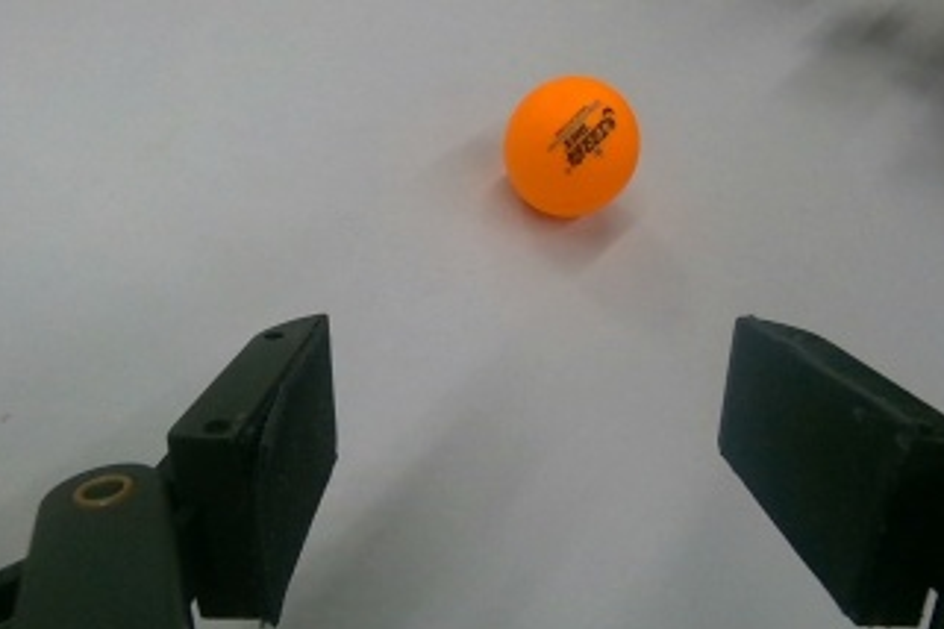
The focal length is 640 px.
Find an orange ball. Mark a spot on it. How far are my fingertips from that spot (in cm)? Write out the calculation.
Where the fingertips would meet: at (521, 364), depth ≈ 11.2 cm
Orange ball: at (571, 139), depth ≈ 17.3 cm
Forward = object depth - fingertip depth = 17.3 - 11.2 = 6.1 cm
Right of the fingertips ≈ 1.9 cm
Down from the fingertips ≈ -6.0 cm
Distance = √(forward² + right² + down²) = √(6.1² + 1.9² + (-6.0)²) = 8.8 cm
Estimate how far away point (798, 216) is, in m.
0.23
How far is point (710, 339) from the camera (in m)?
0.19
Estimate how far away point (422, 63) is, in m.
0.23
